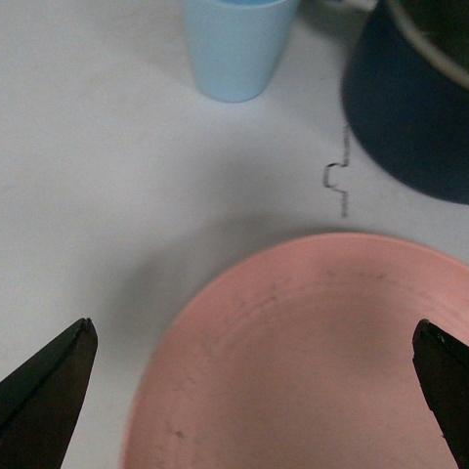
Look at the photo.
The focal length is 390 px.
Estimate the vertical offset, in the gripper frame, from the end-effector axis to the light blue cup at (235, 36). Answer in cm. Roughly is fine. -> Up 6 centimetres
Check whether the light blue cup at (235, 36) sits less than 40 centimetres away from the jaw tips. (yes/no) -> Yes
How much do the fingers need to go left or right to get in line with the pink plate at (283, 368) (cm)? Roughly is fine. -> Right 3 centimetres
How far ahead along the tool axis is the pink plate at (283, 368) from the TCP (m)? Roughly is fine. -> 0.07 metres
